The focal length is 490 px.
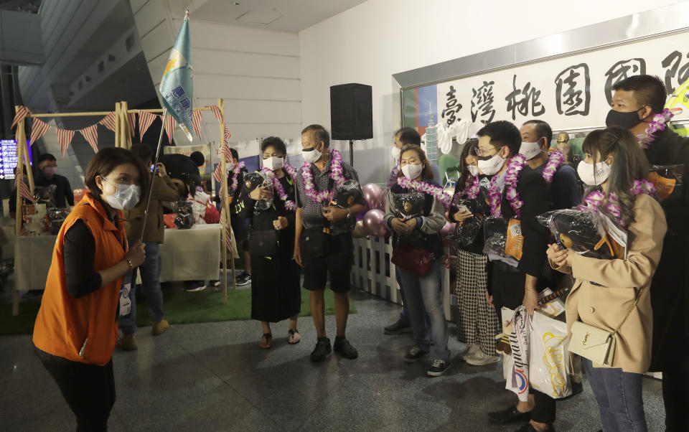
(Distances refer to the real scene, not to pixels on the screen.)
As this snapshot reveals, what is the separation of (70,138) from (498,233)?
454 cm

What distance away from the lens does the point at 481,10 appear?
4672 millimetres

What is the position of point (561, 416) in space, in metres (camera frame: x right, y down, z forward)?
(1.13, 1.04, 2.53)

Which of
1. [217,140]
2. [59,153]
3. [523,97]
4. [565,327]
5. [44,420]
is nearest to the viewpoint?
[565,327]

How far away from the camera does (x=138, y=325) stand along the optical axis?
14.2 feet

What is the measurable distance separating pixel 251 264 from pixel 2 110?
6.99 meters

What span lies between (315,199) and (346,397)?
4.10 feet

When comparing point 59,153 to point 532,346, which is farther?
point 59,153

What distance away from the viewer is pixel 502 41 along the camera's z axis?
4516mm

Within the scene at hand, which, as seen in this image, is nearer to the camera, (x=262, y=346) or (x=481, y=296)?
(x=481, y=296)

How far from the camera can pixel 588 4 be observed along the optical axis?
3836mm

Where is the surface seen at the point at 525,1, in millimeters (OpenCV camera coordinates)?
(1594, -1885, 4289)

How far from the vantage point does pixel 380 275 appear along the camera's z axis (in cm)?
491

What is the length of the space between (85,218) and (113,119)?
357cm

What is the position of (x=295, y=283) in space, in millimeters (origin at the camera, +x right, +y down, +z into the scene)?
(-369, 509, 3656)

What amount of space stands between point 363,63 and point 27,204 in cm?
407

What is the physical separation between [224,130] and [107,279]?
3230mm

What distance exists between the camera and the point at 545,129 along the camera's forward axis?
2.74 m

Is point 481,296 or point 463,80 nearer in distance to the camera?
point 481,296

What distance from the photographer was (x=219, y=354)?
361cm

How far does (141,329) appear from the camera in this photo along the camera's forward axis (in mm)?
4242

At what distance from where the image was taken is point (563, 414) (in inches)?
101

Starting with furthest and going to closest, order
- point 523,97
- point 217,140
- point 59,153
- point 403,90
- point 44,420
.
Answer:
1. point 59,153
2. point 217,140
3. point 403,90
4. point 523,97
5. point 44,420
